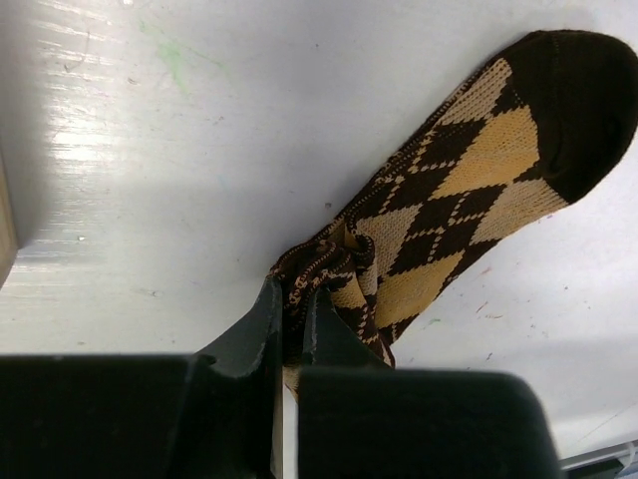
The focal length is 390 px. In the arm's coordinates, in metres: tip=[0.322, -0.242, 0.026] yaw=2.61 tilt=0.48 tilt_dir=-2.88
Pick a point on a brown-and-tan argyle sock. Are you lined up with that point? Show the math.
Brown-and-tan argyle sock: pixel (528, 135)
Going straight down, the gripper lands at: (288, 262)
Error right in the image ≈ 0.096 m
Error up in the image ≈ 0.050 m
Image right, in the arm's axes = (cos(yaw), sin(yaw)) = (cos(2.61), sin(2.61)) = (-0.862, 0.507)
Image up, in the arm's axes = (-sin(yaw), cos(yaw)) = (-0.507, -0.862)
Move = error right × image right + error up × image up = 0.096 × (-0.862, 0.507) + 0.050 × (-0.507, -0.862) = (-0.108, 0.006) m
Target = tip + move = (0.322, -0.242) + (-0.108, 0.006) = (0.214, -0.236) m
Length of the move = √((-0.108)² + 0.006²) = 0.108 m
Lined up (within 0.02 m)? 0.108 ≥ 0.02, so no
